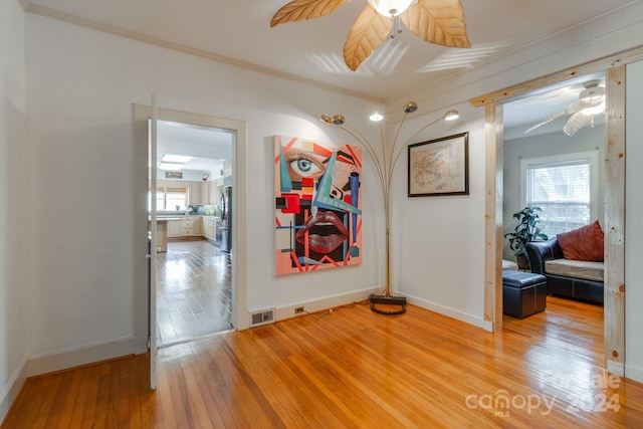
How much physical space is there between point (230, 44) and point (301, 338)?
109 inches

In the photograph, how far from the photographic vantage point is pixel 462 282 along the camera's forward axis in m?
3.17

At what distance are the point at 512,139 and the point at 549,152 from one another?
2.21 ft

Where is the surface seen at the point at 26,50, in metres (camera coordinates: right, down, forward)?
(-2.13, -1.18, 2.10)

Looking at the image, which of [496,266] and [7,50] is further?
[496,266]

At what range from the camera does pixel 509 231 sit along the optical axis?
17.7ft

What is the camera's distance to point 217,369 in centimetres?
221

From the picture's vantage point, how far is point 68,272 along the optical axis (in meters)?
2.23

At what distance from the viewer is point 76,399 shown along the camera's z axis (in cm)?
186

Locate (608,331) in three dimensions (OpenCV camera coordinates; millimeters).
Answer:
(2129, 865, 2160)

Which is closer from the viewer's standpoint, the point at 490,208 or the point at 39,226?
the point at 39,226

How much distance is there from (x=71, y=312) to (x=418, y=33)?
10.2ft

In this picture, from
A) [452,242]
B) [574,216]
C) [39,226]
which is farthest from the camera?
[574,216]

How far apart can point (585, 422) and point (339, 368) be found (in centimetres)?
147

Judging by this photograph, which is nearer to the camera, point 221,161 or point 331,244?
point 331,244

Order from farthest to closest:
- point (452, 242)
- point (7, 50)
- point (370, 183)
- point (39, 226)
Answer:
point (370, 183)
point (452, 242)
point (39, 226)
point (7, 50)

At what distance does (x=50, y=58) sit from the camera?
7.15 ft

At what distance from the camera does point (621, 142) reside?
6.89ft

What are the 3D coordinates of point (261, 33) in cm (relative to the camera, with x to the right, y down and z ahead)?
(-50, -152, 245)

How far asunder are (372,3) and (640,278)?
2565mm

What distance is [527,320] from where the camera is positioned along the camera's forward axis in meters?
3.16

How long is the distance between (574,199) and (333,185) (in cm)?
414

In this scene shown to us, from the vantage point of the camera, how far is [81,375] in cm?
214
